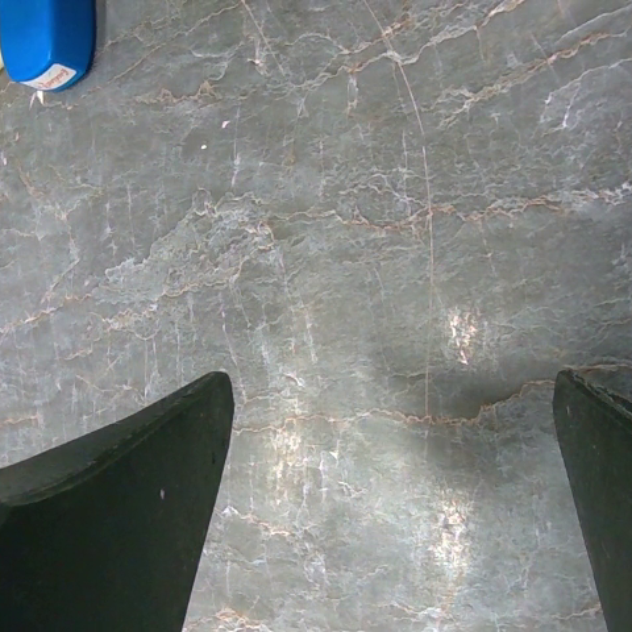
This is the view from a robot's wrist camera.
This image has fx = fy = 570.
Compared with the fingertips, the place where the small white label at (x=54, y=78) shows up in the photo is higher.
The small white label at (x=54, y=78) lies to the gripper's left.
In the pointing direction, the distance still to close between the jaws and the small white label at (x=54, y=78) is 16.2cm.
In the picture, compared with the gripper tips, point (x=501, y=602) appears lower.
